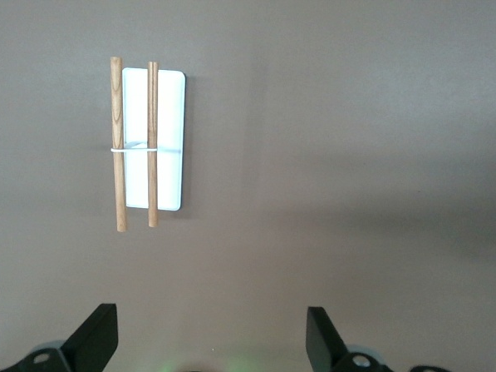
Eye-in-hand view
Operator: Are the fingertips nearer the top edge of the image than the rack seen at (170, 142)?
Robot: No.
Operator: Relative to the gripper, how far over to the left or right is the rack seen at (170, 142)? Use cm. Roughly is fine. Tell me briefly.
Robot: That's 10cm left.
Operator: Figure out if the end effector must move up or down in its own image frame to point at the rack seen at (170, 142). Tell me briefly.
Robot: I'd say up.
